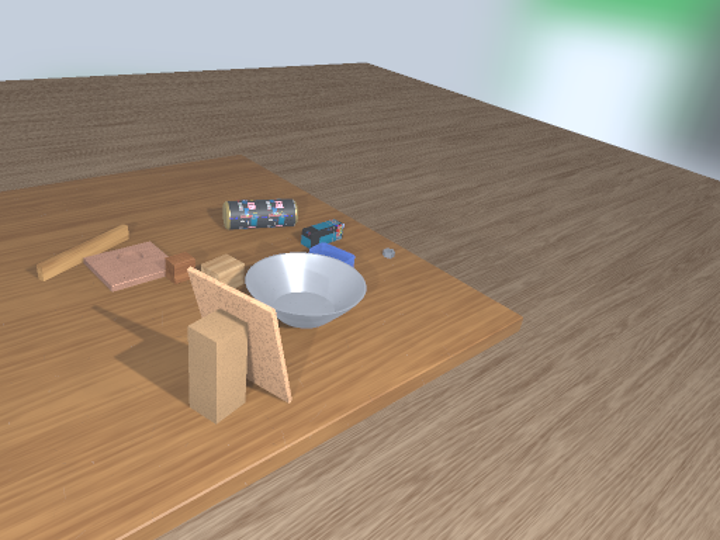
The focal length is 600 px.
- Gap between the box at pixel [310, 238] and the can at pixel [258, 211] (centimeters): 4.7
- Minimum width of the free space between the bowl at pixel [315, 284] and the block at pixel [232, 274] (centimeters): 3.4
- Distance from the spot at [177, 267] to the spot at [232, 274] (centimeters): 8.4
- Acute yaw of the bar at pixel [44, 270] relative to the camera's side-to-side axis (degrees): 66
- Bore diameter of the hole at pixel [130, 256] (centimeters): 4.0
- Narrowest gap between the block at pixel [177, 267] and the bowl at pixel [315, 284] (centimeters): 10.3
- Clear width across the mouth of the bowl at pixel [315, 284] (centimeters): 17.3
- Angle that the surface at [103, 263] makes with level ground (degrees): 1
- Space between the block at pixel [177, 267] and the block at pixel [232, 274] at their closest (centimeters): 2.2
